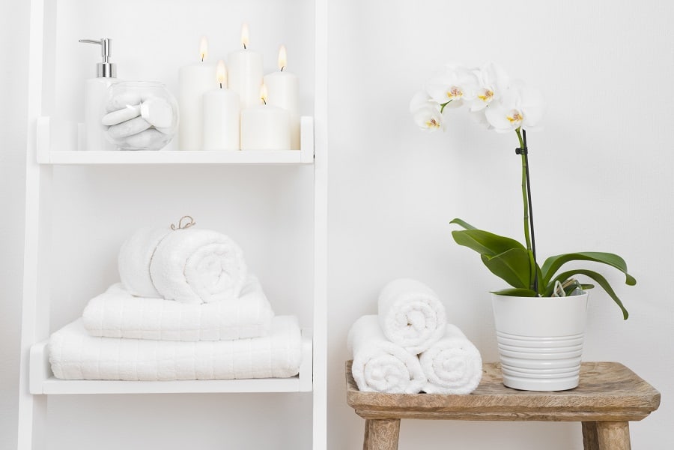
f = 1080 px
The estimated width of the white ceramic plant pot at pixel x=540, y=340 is 14 centimetres.
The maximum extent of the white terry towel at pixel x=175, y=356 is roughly 36 centimetres.
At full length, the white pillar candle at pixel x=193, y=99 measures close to 17 centimetres.
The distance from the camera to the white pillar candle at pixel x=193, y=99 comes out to 167 centimetres.
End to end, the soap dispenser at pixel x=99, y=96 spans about 17 centimetres.
